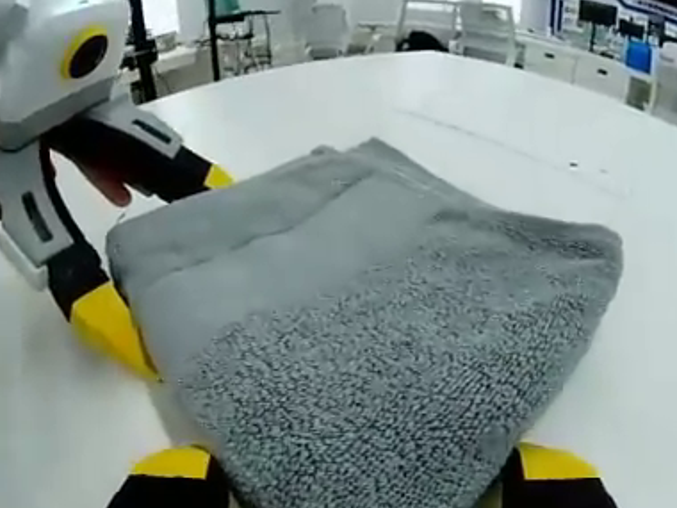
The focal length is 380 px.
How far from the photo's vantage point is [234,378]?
0.360 ft

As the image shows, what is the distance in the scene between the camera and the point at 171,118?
20.15 inches

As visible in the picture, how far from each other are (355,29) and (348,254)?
388.1 centimetres

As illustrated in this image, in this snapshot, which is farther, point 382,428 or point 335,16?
point 335,16

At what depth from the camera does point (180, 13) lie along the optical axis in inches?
133.89

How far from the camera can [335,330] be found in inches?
4.92

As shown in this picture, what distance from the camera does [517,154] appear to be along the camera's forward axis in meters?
0.333

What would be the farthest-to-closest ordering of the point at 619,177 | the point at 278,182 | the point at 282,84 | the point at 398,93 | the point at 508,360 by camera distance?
the point at 282,84 > the point at 398,93 > the point at 619,177 > the point at 278,182 > the point at 508,360

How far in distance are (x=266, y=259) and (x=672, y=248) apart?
0.959 ft

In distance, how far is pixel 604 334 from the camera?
15.4 cm

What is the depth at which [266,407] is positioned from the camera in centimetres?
10.1

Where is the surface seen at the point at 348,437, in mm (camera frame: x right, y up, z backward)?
(2, -48, -91)

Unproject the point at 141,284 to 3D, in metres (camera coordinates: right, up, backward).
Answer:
(-0.088, -0.012, -0.152)

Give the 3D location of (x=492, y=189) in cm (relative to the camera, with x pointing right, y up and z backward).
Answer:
(11.9, 5.2, -27.4)

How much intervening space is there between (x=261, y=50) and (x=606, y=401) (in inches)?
100.83

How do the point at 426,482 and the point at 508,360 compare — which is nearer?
the point at 426,482

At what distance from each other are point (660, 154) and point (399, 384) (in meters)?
0.546

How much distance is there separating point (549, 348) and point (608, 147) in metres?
0.418

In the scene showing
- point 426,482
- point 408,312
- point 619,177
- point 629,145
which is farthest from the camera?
point 629,145

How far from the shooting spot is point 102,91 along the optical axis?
6.02 inches

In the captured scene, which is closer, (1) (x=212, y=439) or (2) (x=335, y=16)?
(1) (x=212, y=439)

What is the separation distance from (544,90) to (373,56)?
47.8 centimetres

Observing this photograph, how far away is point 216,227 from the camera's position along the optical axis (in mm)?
178
